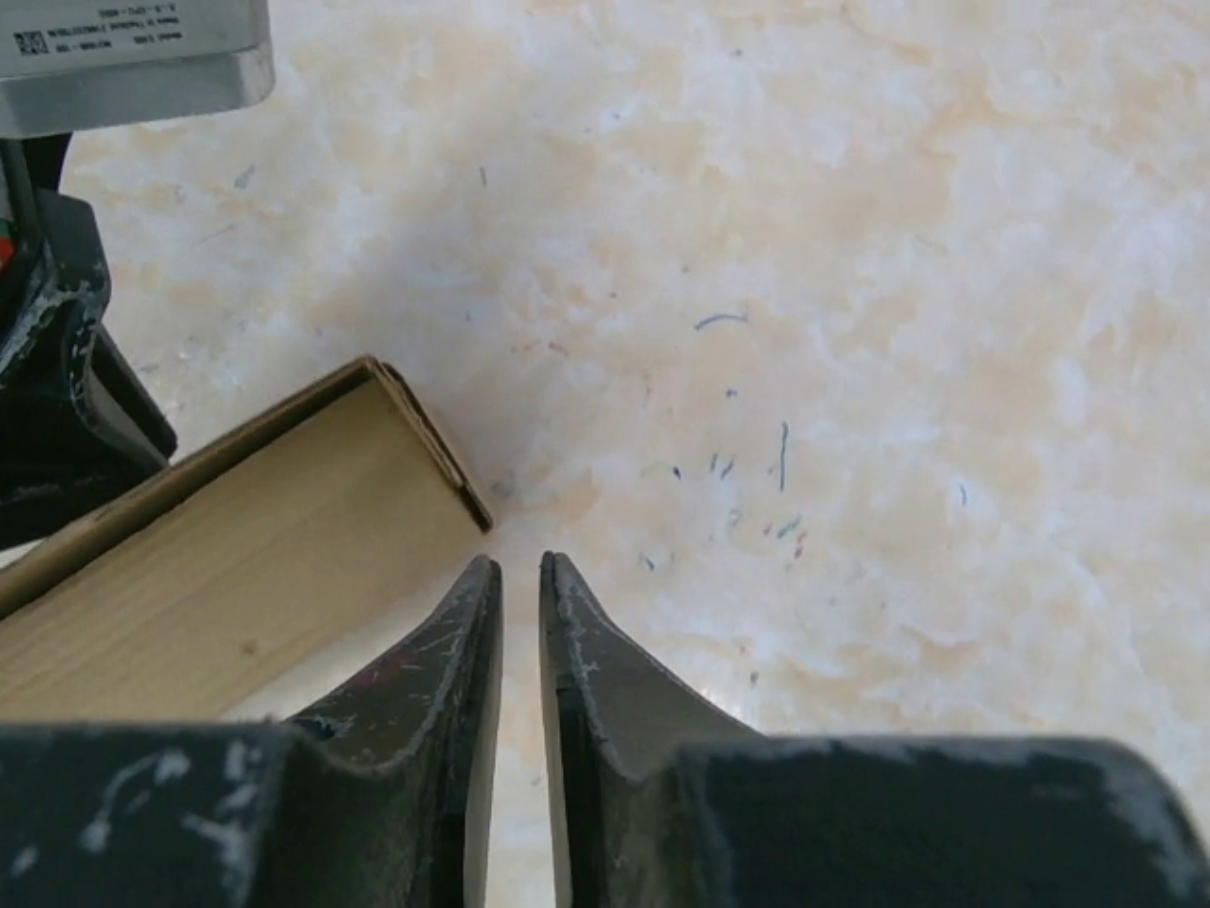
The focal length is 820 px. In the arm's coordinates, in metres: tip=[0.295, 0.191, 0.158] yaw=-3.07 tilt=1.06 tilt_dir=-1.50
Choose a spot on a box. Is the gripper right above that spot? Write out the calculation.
Box: at (193, 587)
Going straight down, the gripper lands at: (528, 593)
Error right in the picture ~ -0.080 m
Error up in the picture ~ -0.001 m
Picture right, in the arm's axes = (cos(yaw), sin(yaw)) = (cos(-3.07), sin(-3.07)) = (-0.997, -0.072)
Picture up, in the arm's axes = (-sin(yaw), cos(yaw)) = (0.072, -0.997)
Move = error right * picture right + error up * picture up = -0.080 * (-0.997, -0.072) + (-0.001) * (0.072, -0.997) = (0.080, 0.007) m
Target = tip + move = (0.295, 0.191) + (0.080, 0.007) = (0.375, 0.198) m
Distance to move = sqrt(0.080**2 + 0.007**2) = 0.080 m
Lined up (within 0.02 m)? 0.080 >= 0.02, so no
